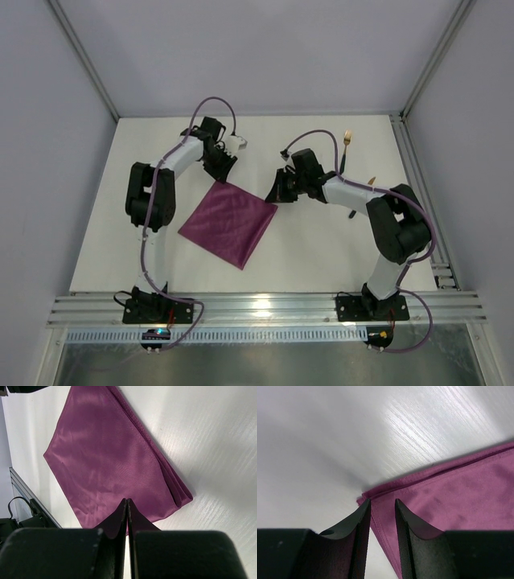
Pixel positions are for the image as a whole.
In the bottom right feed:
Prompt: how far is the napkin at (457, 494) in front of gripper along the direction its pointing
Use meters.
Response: 0.021 meters

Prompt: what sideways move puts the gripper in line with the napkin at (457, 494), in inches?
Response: Right by 3.3 inches

